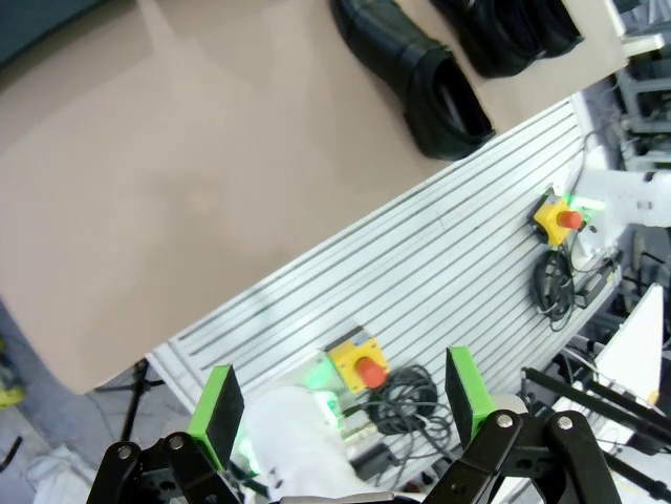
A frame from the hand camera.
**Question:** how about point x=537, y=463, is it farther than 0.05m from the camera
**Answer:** yes

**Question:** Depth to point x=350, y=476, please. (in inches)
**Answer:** 16.5in

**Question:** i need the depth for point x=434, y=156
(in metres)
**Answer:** 0.443m

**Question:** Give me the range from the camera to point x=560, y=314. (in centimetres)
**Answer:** 77.1cm

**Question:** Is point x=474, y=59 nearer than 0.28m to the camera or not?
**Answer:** no

